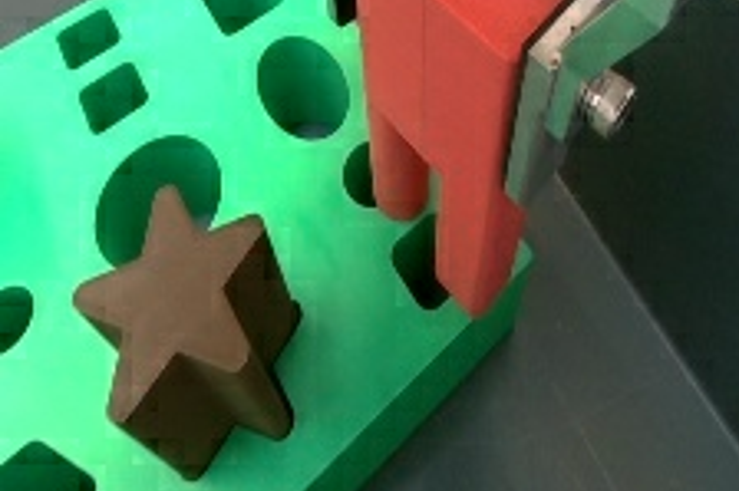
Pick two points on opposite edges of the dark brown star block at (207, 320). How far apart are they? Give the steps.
True span ~ 5.0 cm
Endpoints: (120, 358), (284, 287)
Span in the image = sqrt((284 - 120)**2 + (358 - 287)**2) = 179 px
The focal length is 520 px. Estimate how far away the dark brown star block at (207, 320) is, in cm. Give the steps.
Depth = focal length * true span / span in the image = 520 * 5.0 / 179 = 14.5 cm
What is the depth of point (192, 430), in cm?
15.4
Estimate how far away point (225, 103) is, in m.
0.239
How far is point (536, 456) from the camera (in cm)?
21.4
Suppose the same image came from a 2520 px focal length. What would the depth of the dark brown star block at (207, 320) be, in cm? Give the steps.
Depth = focal length * true span / span in the image = 2520 * 5.0 / 179 = 70.4 cm
